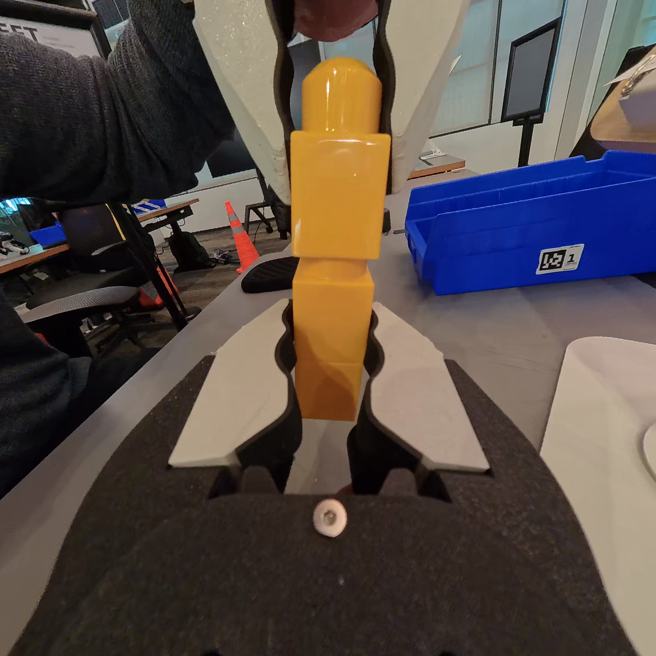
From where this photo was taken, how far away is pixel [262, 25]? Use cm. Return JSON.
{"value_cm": 8.0}
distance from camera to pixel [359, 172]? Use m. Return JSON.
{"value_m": 0.088}
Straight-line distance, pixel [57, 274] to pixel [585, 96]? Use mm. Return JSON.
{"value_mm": 5878}
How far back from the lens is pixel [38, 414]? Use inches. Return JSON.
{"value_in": 11.1}
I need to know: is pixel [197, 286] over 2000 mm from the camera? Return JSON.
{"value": true}
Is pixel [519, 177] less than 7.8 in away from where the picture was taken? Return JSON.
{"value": false}
